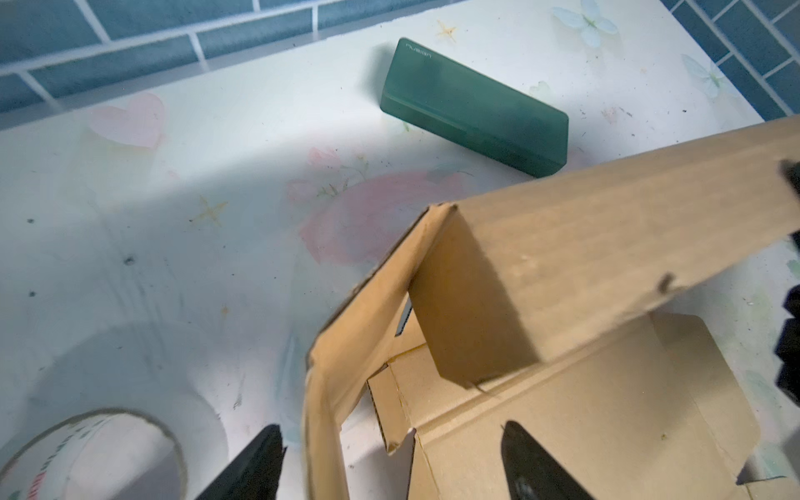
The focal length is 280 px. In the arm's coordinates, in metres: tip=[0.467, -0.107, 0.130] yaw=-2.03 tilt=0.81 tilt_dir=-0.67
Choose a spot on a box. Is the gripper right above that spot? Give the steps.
Box: pixel (534, 269)
Where the gripper would land: (350, 403)
Offset right in the picture: about 0.035 m
Offset up in the picture: about 0.044 m
Picture right, in the arm's axes = (cos(yaw), sin(yaw)) = (cos(-2.03), sin(-2.03)) = (-0.443, -0.896)
Picture up, in the arm's axes = (-sin(yaw), cos(yaw)) = (0.896, -0.443)
Move = offset right * picture right + offset up * picture up = 0.035 * (-0.443, -0.896) + 0.044 * (0.896, -0.443) = (0.024, -0.051) m
Goal = tip + move = (0.467, -0.107) + (0.024, -0.051) = (0.491, -0.158) m
Length of the move = sqrt(0.024^2 + (-0.051)^2) = 0.056 m
Lined up (within 0.02 m)? 0.056 >= 0.02, so no
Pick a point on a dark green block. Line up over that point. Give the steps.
Dark green block: pixel (440, 96)
Where the gripper would land: (350, 403)
Offset right in the picture: about 0.074 m
Offset up in the picture: about 0.257 m
Picture right, in the arm's axes = (cos(yaw), sin(yaw)) = (cos(-2.03), sin(-2.03)) = (-0.443, -0.896)
Picture up, in the arm's axes = (-sin(yaw), cos(yaw)) = (0.896, -0.443)
Move = offset right * picture right + offset up * picture up = 0.074 * (-0.443, -0.896) + 0.257 * (0.896, -0.443) = (0.197, -0.180) m
Goal = tip + move = (0.467, -0.107) + (0.197, -0.180) = (0.664, -0.287) m
Length of the move = sqrt(0.197^2 + (-0.180)^2) = 0.267 m
Lined up already (within 0.02 m)? 0.267 >= 0.02, so no
